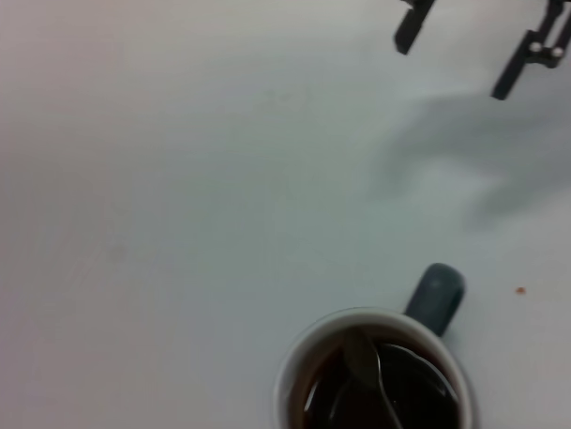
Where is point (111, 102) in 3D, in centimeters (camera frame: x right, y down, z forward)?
(-13.0, -8.3, 42.8)

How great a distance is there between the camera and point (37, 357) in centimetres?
36.5

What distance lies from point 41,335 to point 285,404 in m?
0.200

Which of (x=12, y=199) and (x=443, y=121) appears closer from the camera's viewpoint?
(x=443, y=121)

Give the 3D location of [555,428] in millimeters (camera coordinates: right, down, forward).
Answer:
(133, 105, 284)

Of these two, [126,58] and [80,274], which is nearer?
[80,274]

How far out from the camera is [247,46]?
1.370ft

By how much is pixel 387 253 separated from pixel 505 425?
4.23 inches

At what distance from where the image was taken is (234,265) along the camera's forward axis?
1.169 ft

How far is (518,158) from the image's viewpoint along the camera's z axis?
13.38 inches

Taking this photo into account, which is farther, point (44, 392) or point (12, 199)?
point (12, 199)

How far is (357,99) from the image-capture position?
380mm

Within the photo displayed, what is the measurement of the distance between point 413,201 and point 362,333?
11.7 centimetres

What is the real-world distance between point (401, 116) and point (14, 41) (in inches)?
12.86

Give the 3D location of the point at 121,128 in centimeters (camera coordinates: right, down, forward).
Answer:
(-11.9, -6.3, 41.7)

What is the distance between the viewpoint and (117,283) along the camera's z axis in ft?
1.218

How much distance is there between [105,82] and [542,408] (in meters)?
0.362

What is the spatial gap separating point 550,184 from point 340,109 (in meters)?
0.135

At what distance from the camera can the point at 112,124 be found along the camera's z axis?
0.420 metres

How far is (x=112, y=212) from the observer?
1.286 ft

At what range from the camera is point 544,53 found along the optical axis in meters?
0.245
